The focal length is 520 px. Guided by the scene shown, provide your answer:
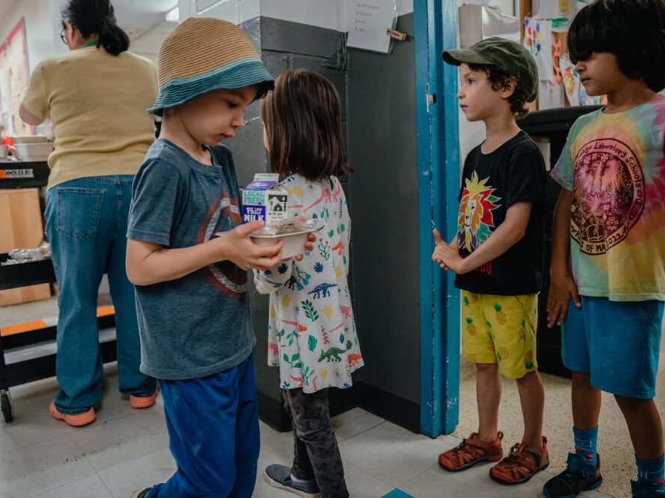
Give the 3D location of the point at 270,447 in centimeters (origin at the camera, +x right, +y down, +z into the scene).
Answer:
(-22, 71, 185)

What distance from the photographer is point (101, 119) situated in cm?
202

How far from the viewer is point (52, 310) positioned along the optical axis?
3977 millimetres

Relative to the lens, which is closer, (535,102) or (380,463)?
(380,463)

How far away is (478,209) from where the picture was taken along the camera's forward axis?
154 cm

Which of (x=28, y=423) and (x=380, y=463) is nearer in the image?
(x=380, y=463)

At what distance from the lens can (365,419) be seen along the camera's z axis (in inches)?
80.2

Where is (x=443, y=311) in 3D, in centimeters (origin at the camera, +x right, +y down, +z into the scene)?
(39, 22, 183)

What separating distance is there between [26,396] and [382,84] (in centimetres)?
210

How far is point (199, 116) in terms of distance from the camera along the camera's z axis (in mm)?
1024

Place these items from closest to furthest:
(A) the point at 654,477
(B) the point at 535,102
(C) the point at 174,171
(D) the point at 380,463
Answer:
(C) the point at 174,171 < (A) the point at 654,477 < (D) the point at 380,463 < (B) the point at 535,102

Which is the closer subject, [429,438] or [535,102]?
[429,438]

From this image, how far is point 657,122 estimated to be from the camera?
119 cm

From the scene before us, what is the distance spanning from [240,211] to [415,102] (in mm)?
866

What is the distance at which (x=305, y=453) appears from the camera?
5.18 feet

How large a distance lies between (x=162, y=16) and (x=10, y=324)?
4.74 meters

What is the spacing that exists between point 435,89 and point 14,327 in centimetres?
321

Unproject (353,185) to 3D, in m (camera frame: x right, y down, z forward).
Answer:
(0.08, -0.25, 2.04)

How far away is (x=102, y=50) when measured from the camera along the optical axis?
2021 mm

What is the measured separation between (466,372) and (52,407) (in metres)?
1.82

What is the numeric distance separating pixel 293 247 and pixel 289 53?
3.45ft

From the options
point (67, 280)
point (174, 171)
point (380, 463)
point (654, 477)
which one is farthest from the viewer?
point (67, 280)

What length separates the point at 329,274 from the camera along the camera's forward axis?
1.41 metres
